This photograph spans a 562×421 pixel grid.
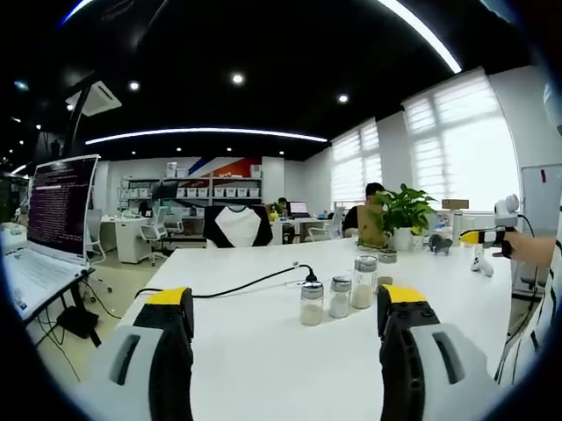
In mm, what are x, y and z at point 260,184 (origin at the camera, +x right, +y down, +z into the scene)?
(-760, -680, 5235)

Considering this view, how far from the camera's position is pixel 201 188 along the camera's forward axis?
184.52 inches

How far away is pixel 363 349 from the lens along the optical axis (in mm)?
225

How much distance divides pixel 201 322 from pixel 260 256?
0.571 m

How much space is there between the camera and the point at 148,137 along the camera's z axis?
348.6 cm

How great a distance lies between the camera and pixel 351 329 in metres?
0.292

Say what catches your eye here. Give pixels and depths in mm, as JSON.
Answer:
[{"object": "shared bottles", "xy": [338, 296], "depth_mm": 340}, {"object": "white table", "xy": [263, 351], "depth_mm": 240}]

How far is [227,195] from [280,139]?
2.068 meters

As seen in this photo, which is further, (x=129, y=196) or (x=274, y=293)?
(x=129, y=196)

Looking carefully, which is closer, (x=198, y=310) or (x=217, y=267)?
(x=198, y=310)

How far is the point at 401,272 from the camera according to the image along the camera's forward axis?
1.818 feet

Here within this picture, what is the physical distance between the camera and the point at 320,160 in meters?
4.903

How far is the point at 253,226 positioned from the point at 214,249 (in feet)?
1.073

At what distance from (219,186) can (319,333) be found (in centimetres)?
513.1

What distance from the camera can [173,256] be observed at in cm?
75.3

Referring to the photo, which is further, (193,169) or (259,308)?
(193,169)

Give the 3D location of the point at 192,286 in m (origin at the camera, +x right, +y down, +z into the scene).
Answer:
(-0.285, 0.237, 0.471)

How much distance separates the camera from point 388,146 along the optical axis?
104.41 inches
